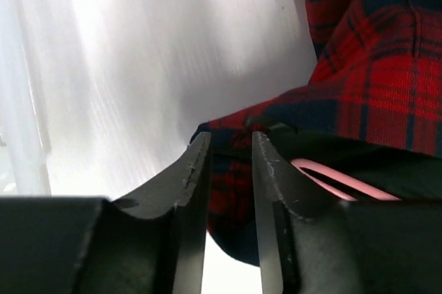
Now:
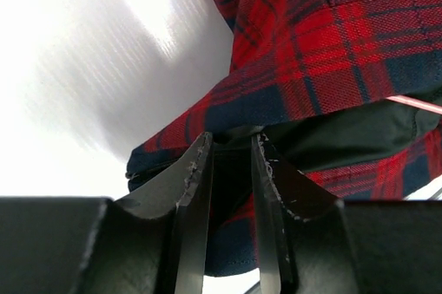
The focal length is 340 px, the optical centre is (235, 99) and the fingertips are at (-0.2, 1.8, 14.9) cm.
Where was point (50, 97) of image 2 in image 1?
[144, 72]
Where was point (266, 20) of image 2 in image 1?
[353, 53]
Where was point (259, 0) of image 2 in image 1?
[353, 35]
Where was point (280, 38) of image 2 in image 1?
[358, 67]
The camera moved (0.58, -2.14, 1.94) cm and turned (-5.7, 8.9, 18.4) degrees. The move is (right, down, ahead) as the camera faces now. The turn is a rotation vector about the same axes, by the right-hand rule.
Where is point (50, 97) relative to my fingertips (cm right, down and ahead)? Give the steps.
Match in image 1: (144, 72)
Lens distortion: small
Corrected for the turn = (144, 72) rotated by (5.7, -8.9, -18.4) degrees = (74, 77)
Parallax in x = 74 - 50 = 24 px
Pixels from centre = 74 - 235 = -161 px
Depth = (focal length × move right - pixels from centre × move ahead) / parallax = (340 × 0.58 - (-161) × 1.94) / 24 = (197.2 - (-312.34)) / 24 = 509.54 / 24 = 21.2 cm
Right of the camera = (x - centre x) × depth / focal length = (50 - 235) × 21.2 / 340 = -11.5 cm
Down from the camera = (y - centre y) × depth / focal length = (97 - 99) × 21.2 / 340 = -0.1 cm
From the fingertips = (right, down, depth) - fingertips = (-11.5, -0.1, 21.2) - (-0.2, 1.8, 14.9) = (-11.3, -1.9, 6.3) cm
Between the fingers? no
